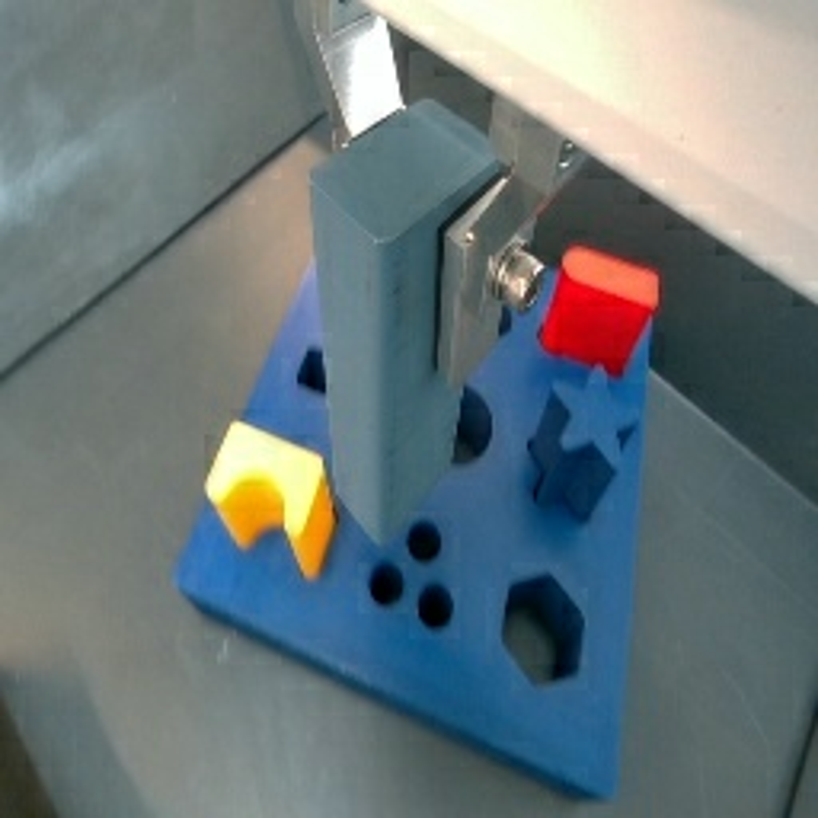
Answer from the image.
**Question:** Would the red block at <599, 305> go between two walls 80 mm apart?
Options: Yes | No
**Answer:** Yes

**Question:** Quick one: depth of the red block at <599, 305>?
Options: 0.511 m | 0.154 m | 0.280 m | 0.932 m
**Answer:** 0.280 m

